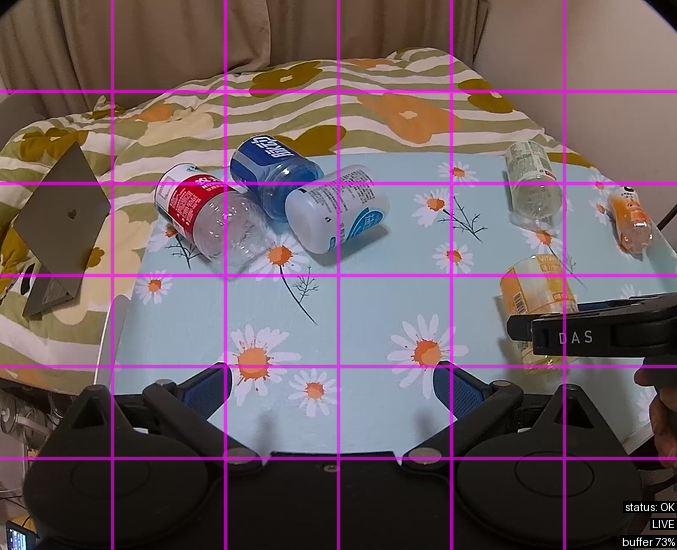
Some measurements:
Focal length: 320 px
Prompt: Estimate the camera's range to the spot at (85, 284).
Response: approximately 0.476 meters

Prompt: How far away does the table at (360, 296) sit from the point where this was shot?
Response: approximately 0.253 meters

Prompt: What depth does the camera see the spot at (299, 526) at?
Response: approximately 0.042 meters

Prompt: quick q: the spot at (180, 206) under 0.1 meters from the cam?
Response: no

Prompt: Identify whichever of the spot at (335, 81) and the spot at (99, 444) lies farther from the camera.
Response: the spot at (335, 81)

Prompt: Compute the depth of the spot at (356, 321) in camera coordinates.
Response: approximately 0.242 meters

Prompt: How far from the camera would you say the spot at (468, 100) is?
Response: approximately 0.794 meters

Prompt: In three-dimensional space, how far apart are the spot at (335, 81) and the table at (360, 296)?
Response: approximately 0.825 meters

